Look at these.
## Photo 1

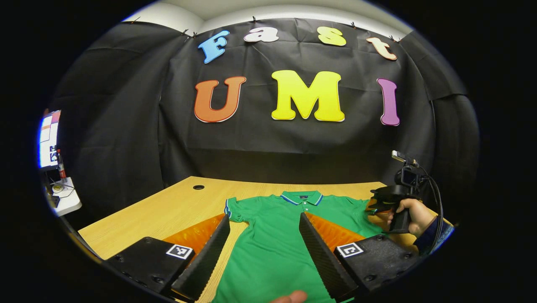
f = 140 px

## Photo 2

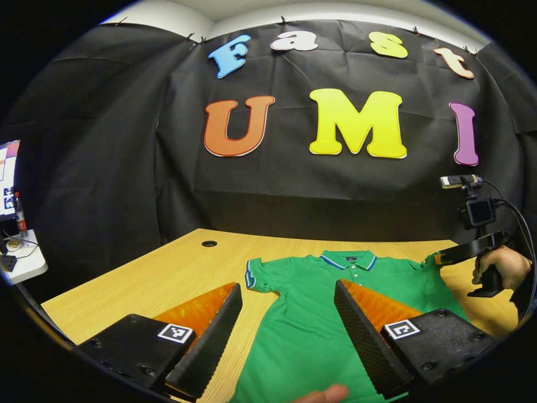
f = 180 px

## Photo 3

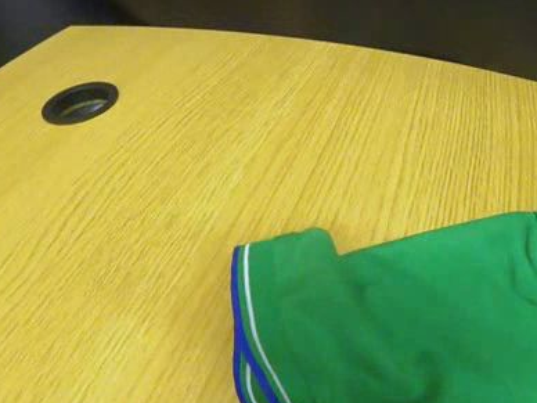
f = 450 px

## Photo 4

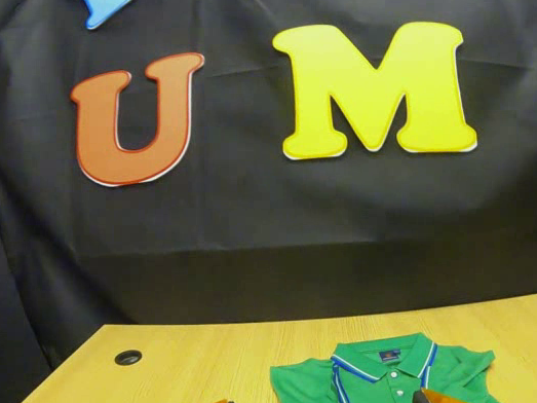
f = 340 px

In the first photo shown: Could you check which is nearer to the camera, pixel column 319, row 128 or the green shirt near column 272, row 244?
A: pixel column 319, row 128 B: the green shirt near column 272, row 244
B: the green shirt near column 272, row 244
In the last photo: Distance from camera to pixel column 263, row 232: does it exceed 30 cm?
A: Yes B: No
A: Yes
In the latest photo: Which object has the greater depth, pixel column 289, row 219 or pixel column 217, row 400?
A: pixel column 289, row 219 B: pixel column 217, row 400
A: pixel column 289, row 219
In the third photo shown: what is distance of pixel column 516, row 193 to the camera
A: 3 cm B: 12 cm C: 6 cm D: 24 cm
D: 24 cm
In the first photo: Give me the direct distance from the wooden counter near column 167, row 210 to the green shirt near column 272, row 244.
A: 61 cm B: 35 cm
B: 35 cm
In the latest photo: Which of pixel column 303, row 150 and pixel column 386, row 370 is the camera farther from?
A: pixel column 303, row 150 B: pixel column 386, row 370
A: pixel column 303, row 150
